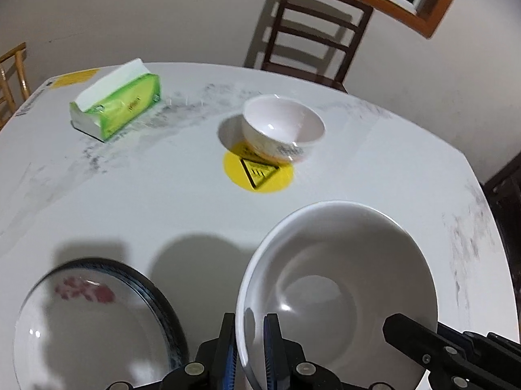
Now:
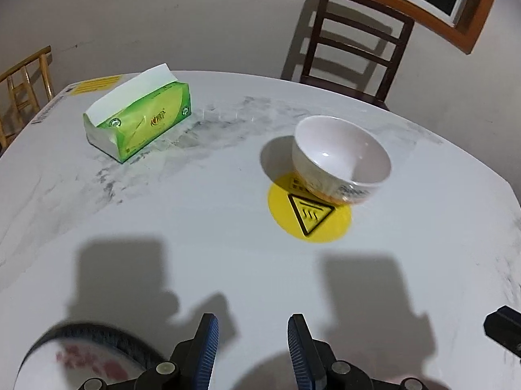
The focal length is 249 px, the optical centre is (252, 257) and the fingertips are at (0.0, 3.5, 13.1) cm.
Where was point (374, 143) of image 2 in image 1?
[312, 114]
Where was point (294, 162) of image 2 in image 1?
[243, 133]
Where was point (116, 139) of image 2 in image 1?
[100, 122]
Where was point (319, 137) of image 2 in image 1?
[265, 112]
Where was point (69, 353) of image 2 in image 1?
[66, 285]
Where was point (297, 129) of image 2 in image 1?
[246, 107]
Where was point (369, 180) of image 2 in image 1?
[303, 140]
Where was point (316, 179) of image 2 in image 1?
[260, 143]
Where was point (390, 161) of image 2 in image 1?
[324, 126]
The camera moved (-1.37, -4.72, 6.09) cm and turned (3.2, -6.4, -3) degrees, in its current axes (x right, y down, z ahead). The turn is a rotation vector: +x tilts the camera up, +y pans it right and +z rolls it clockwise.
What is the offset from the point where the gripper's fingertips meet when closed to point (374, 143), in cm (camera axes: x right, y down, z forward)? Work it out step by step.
Match in image 1: (312, 114)
Lens distortion: too large to triangulate
Estimated depth ~ 24.9 cm
Right of the camera ~ 14.5 cm
Down from the camera ~ -13.6 cm
From the fingertips = (right, down, depth) - fingertips = (14.5, -13.6, 24.9) - (0.0, 3.5, 13.1) = (14.5, -17.1, 11.8) cm
Between the fingers? no
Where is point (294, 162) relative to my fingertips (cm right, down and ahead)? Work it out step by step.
Match in image 1: (243, 133)
Lens distortion: too large to triangulate
Estimated depth ~ 24.7 cm
Right of the camera ~ 4.4 cm
Down from the camera ~ -10.0 cm
From the fingertips = (right, down, depth) - fingertips = (4.4, -10.0, 24.7) - (0.0, 3.5, 13.1) = (4.4, -13.5, 11.6) cm
Between the fingers? no
